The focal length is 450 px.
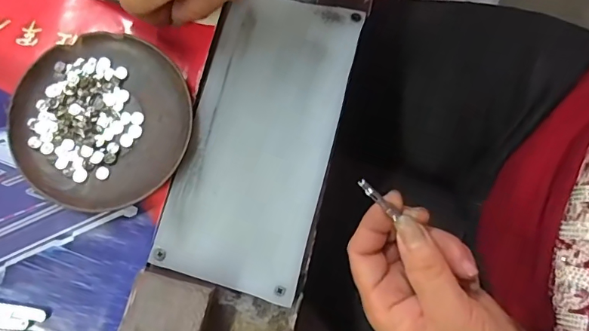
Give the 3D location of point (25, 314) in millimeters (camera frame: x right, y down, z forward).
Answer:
(-168, 93, 276)

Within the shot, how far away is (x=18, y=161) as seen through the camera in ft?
0.911

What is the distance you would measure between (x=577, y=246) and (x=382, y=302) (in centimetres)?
13.1

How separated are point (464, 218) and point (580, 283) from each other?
0.442 feet

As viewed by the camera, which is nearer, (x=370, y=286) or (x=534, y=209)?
(x=370, y=286)

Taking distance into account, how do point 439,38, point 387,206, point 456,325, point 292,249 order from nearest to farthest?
point 456,325 < point 387,206 < point 292,249 < point 439,38

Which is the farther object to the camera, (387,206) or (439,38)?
(439,38)

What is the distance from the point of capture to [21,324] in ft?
0.900

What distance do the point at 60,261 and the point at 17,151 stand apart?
0.076 meters

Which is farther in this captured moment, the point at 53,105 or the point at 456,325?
the point at 53,105

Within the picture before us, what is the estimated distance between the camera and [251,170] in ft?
0.975

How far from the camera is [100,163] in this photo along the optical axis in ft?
0.938

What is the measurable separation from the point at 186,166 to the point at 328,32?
0.133m

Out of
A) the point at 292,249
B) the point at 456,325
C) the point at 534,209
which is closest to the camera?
the point at 456,325

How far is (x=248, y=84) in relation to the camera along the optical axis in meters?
0.303

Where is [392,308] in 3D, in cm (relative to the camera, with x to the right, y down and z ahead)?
(5.4, 8.0, 26.5)

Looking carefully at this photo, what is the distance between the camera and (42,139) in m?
0.284

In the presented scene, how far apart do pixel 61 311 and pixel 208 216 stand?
110mm

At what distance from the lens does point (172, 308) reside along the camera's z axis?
258mm

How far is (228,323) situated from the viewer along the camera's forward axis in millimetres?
289

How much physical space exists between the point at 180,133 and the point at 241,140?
0.130 ft

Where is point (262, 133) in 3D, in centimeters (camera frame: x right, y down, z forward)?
(-2.2, -2.2, 30.1)

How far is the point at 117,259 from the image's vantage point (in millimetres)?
288
